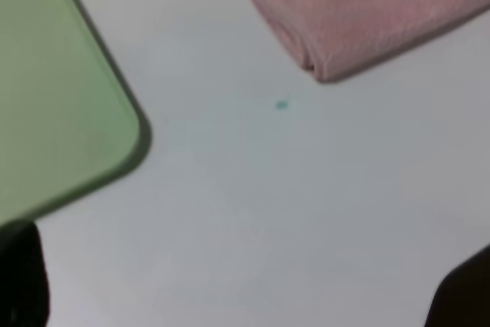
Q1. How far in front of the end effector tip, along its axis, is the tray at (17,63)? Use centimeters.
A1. I'd say 33.4 centimeters.

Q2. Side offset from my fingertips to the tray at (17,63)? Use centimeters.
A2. 19.3 centimeters to the left, more or less.

